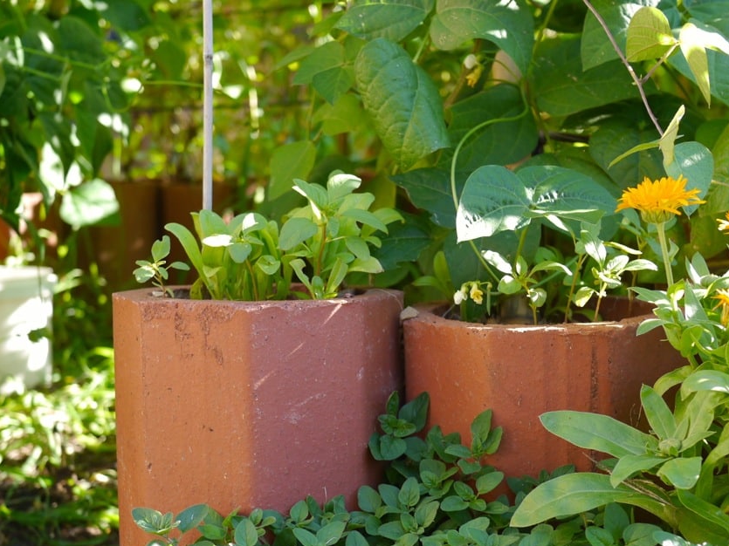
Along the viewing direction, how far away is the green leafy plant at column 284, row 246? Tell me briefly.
1.32 metres.
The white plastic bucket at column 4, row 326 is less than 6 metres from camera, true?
yes
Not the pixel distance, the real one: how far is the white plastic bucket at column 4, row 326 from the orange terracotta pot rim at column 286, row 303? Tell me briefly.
Around 1.20 metres, point to point.
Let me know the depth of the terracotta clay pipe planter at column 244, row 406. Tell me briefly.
Approximately 1.32 metres.
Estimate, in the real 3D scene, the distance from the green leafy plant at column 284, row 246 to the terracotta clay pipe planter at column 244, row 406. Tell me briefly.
approx 0.13 metres
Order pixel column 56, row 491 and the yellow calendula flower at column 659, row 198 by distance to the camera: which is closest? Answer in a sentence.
It's the yellow calendula flower at column 659, row 198.
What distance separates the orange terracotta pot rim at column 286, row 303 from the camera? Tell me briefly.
1.33 metres.
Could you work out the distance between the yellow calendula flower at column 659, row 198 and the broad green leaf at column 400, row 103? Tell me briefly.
Approximately 0.27 metres.
